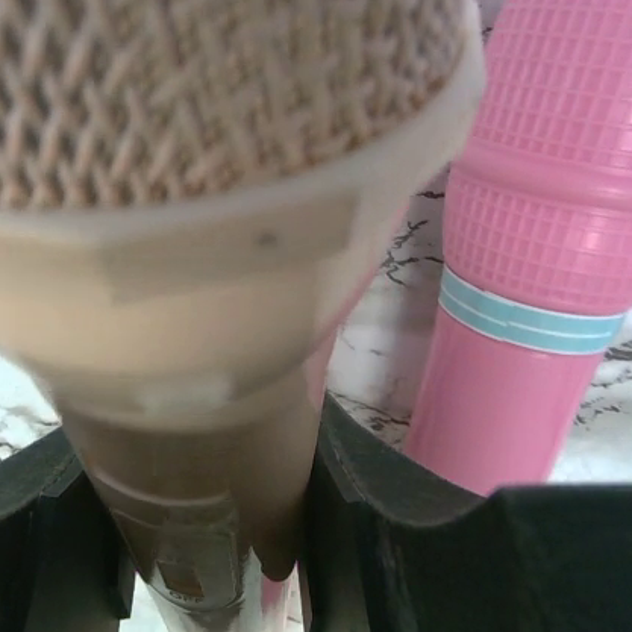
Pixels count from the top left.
Prompt: To make more packing room between the gripper and the pink microphone located at (581,176), which direction should the pink microphone located at (581,176) be pushed, as seen from the camera, right or left?
Response: right

Prompt: From the camera's view, to catch the beige microphone located at (146,155) before it topples sideways into the pink microphone located at (581,176), put the support on its left or right side?
Response: right

